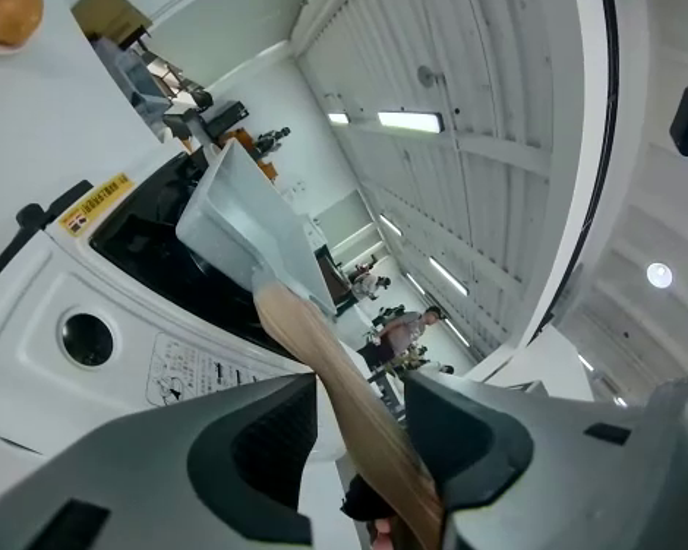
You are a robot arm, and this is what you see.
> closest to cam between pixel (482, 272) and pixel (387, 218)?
pixel (482, 272)
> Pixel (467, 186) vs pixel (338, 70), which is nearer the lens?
pixel (467, 186)
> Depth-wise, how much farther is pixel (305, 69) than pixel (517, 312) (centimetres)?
93
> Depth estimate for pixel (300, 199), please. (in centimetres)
582
